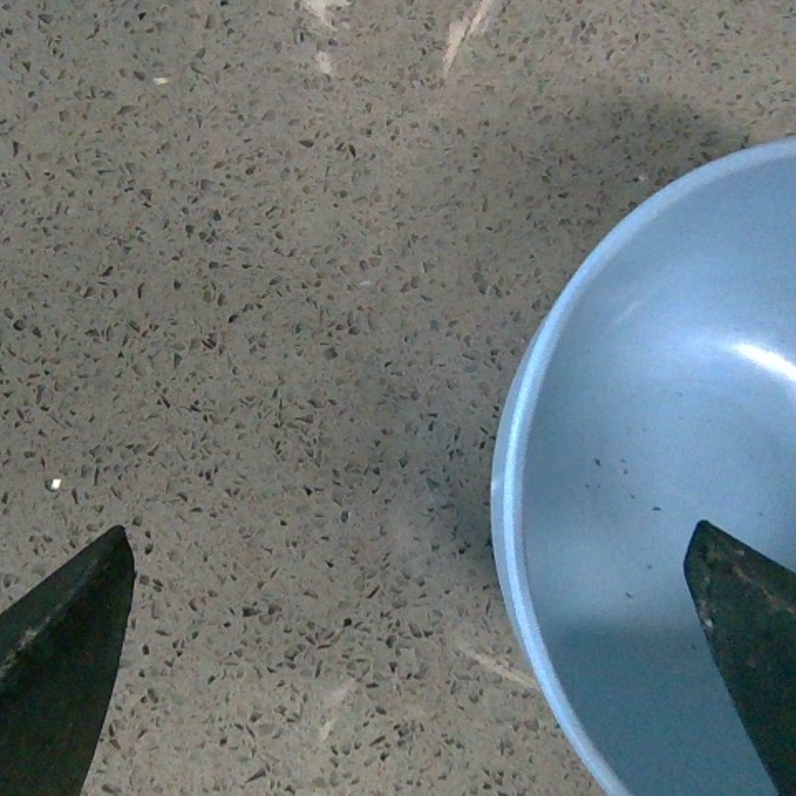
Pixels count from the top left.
[request] Tool tip moves 0.05 metres along its heading. Still short of the blue bowl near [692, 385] afterwards? Write 1 for yes and 0 for no.
[reply] 1
[request] L/R offset to the blue bowl from the tips (meters)?
[reply] Looks like 0.082 metres to the right.
